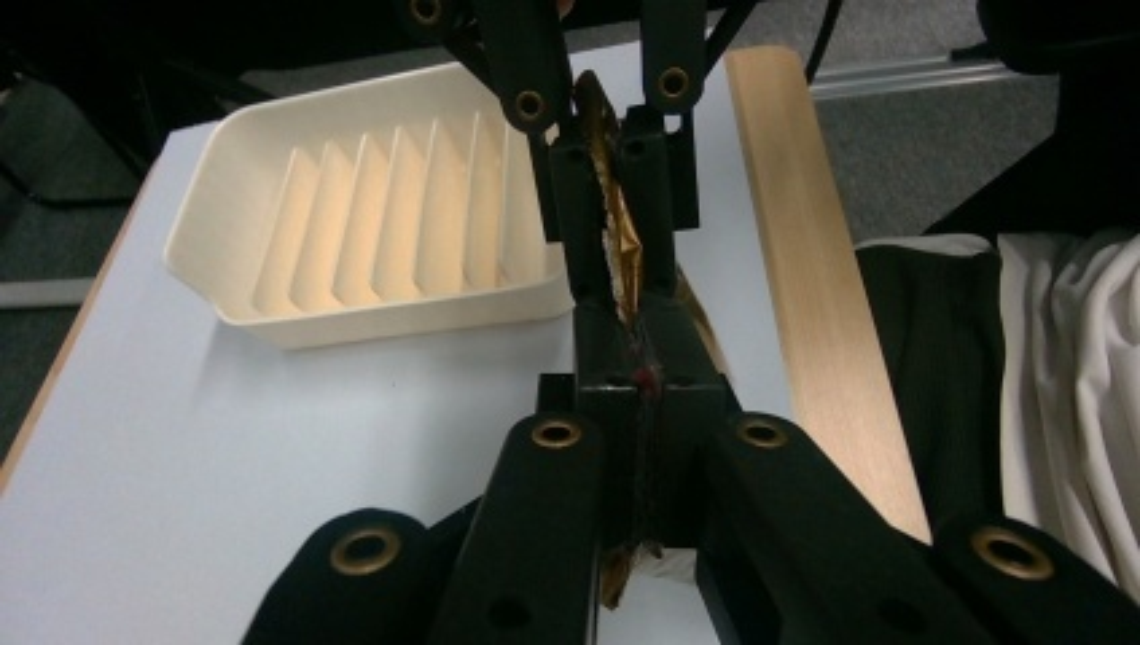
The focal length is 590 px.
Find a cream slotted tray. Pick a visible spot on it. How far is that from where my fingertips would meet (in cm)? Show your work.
Where the fingertips would meet: pixel (619, 361), depth ~ 11.4 cm
Cream slotted tray: pixel (358, 235), depth ~ 34.7 cm
Ahead = object depth - fingertip depth = 34.7 - 11.4 = 23.3 cm
Right of the fingertips ~ -13.5 cm
Down from the fingertips ~ -6.0 cm
Total distance = sqrt(ahead**2 + right**2 + down**2) = sqrt(23.3**2 + (-13.5)**2 + (-6.0)**2) = 27.6 cm
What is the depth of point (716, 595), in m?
0.07
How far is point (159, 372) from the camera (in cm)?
40.2
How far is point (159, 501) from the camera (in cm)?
35.2
